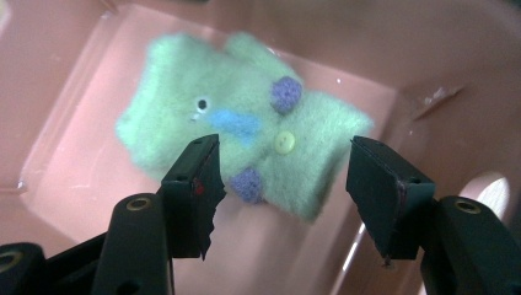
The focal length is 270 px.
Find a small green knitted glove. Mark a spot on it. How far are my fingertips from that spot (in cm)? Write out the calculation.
Where the fingertips would meet: at (284, 163), depth ≈ 11.2 cm
Small green knitted glove: at (246, 153), depth ≈ 12.3 cm
Ahead = object depth - fingertip depth = 12.3 - 11.2 = 1.1 cm
Right of the fingertips ≈ -1.7 cm
Down from the fingertips ≈ -0.4 cm
Distance = sqrt(ahead^2 + right^2 + down^2) = sqrt(1.1^2 + (-1.7)^2 + (-0.4)^2) = 2.1 cm
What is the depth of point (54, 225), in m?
0.183
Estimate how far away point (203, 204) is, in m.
0.079
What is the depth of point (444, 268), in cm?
6.3
